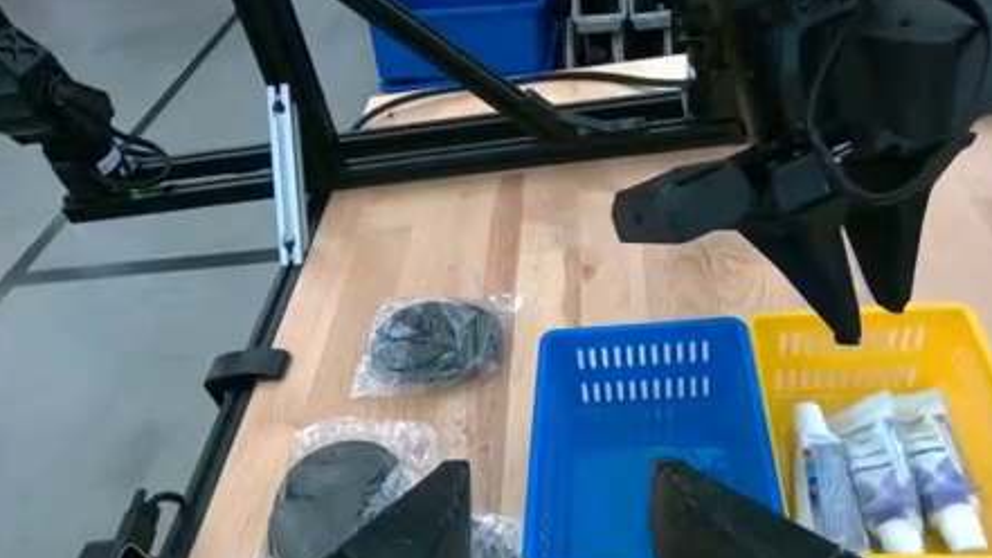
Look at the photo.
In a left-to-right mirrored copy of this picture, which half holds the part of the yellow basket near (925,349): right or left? Left.
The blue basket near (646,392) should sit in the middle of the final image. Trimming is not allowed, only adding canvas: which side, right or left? Right.
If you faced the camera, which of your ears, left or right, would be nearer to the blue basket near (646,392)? Left.
